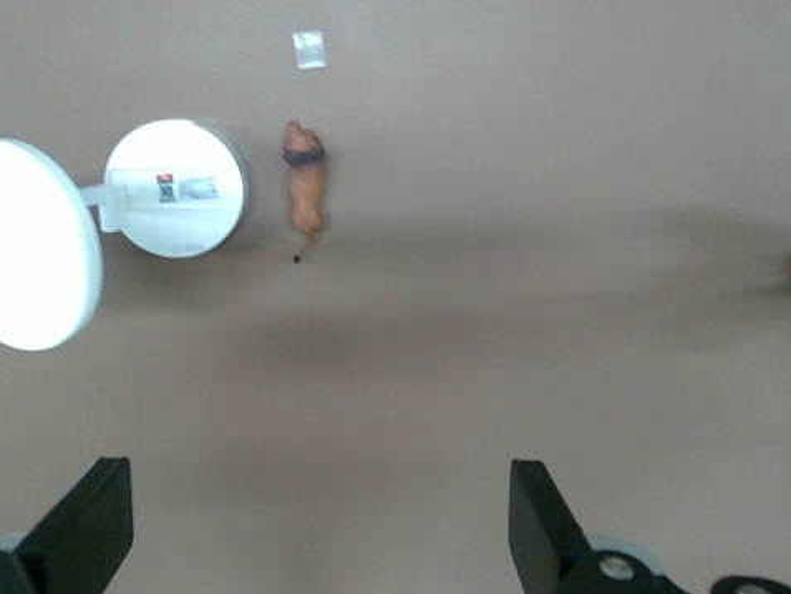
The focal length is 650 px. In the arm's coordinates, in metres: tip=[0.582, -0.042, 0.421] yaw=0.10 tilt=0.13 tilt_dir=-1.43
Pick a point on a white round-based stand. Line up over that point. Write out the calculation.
White round-based stand: at (14, 231)
Where the gripper would land: (348, 198)
Gap right in the picture: about -0.173 m
Gap up in the picture: about 0.028 m (as if seen from straight overhead; perspective puts the point's pixel below the landing spot)
Picture right, in the arm's axes = (cos(yaw), sin(yaw)) = (cos(0.10), sin(0.10)) = (0.995, 0.100)
Picture up, in the arm's axes = (-sin(yaw), cos(yaw)) = (-0.100, 0.995)
Move = gap right * picture right + gap up * picture up = -0.173 * (0.995, 0.100) + 0.028 * (-0.100, 0.995) = (-0.175, 0.011) m
New position = tip + move = (0.582, -0.042) + (-0.175, 0.011) = (0.407, -0.031) m
Length of the move = sqrt((-0.175)^2 + 0.011^2) = 0.175 m
Already lined up (within 0.02 m)? 0.175 >= 0.02, so no
